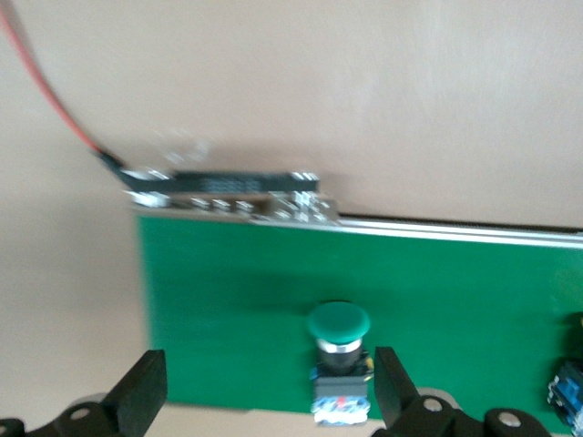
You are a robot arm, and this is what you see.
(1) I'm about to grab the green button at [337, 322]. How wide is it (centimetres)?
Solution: 2.8 cm.
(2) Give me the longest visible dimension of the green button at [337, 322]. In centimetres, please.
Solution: 4.0 cm.
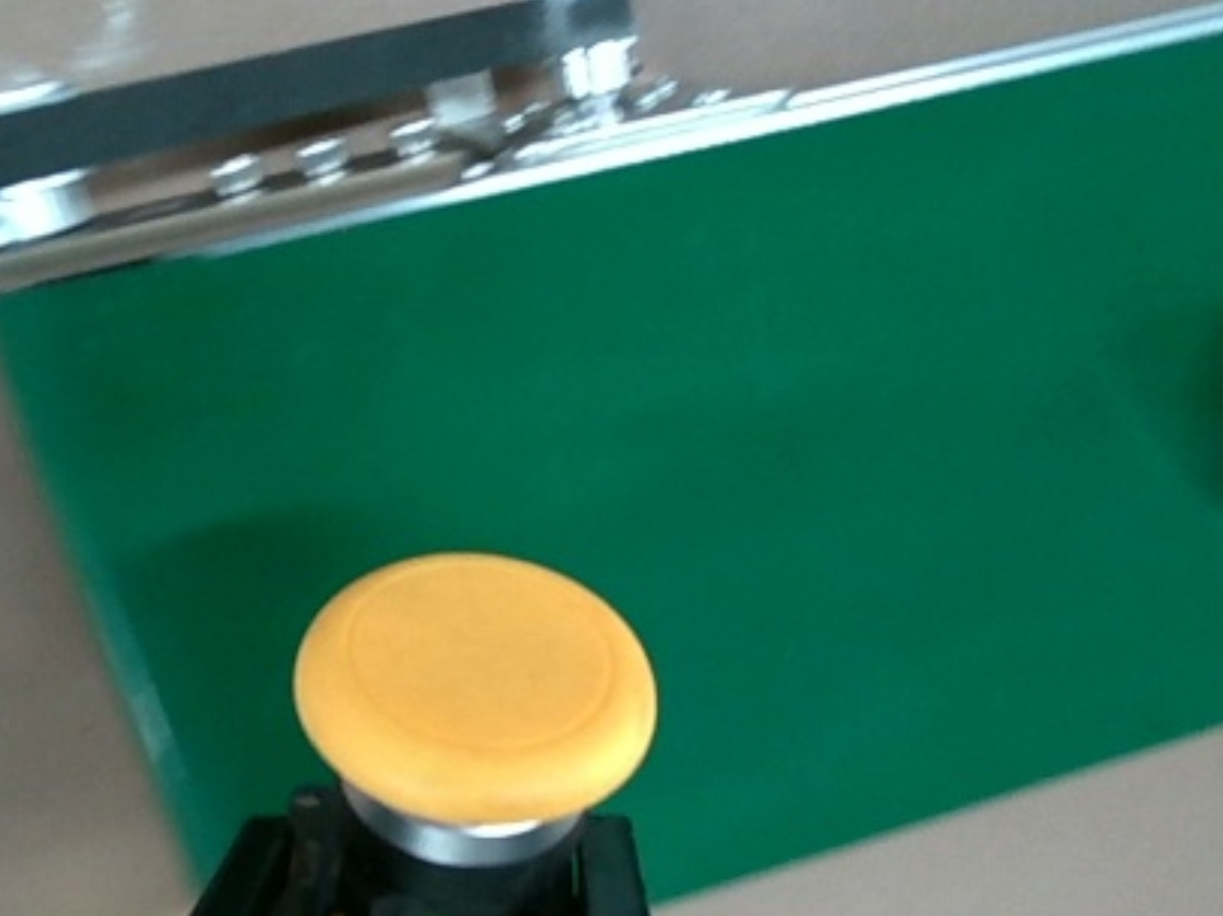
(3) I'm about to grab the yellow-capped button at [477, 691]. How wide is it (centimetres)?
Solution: 3.8 cm.
